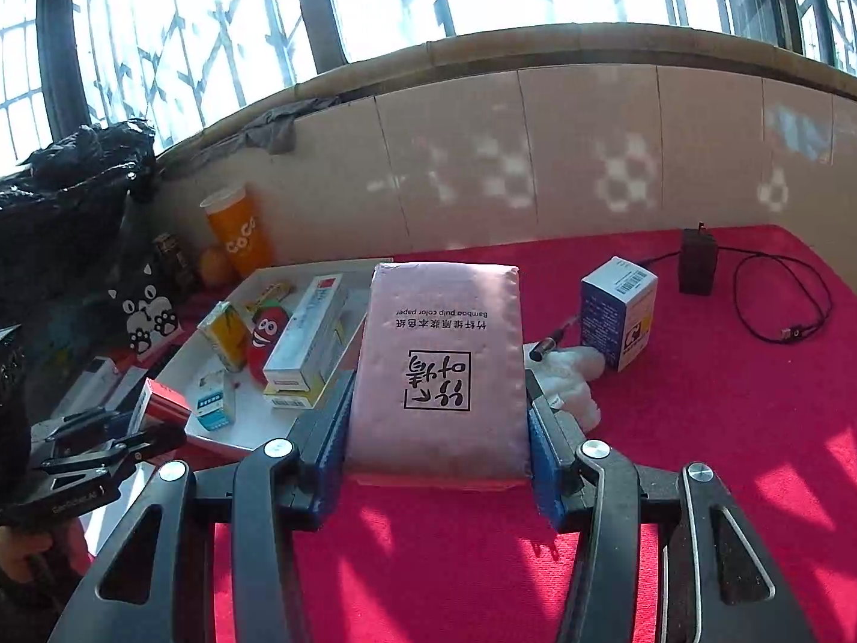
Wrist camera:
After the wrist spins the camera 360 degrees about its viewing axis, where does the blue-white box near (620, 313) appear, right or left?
right
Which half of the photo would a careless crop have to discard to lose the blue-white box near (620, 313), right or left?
right
